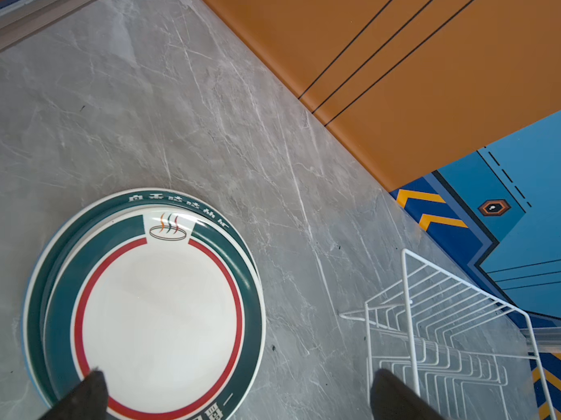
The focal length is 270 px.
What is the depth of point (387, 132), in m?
0.509
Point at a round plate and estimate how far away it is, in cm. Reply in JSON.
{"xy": [155, 315], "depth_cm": 24.3}
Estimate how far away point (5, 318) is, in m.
0.206
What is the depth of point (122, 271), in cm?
23.7
